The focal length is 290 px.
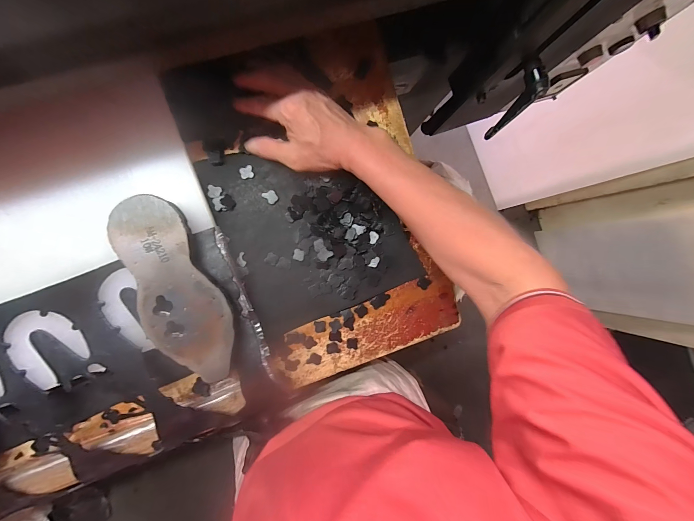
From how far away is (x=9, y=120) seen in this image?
0.268 metres

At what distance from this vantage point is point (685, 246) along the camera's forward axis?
0.942 meters

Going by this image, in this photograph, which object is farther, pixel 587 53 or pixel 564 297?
pixel 587 53

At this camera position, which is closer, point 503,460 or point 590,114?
point 503,460

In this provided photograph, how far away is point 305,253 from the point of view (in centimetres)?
36.7

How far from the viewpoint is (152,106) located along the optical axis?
32.3 centimetres

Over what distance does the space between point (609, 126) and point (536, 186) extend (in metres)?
0.326

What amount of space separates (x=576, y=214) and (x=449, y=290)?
3.901 ft

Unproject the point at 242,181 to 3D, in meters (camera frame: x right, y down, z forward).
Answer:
(-0.127, -0.096, 0.357)

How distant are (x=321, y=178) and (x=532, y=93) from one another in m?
0.295

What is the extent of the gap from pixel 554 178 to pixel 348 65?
3.861 ft

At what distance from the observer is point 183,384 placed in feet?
1.187

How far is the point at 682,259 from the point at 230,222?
1.406 metres

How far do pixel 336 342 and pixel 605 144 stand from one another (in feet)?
3.958

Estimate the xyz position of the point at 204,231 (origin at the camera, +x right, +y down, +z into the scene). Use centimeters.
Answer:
(-16.2, -3.3, 33.0)

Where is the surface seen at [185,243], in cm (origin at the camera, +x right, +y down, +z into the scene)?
(-17.1, -1.8, 30.7)

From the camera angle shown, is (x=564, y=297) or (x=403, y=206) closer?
(x=564, y=297)

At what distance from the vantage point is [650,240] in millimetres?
1041

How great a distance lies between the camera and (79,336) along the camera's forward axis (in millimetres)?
314

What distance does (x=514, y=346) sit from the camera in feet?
0.755

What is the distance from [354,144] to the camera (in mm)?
314

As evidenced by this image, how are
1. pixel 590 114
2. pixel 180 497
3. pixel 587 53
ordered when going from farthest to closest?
pixel 180 497 > pixel 590 114 > pixel 587 53

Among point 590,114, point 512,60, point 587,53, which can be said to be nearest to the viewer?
point 512,60
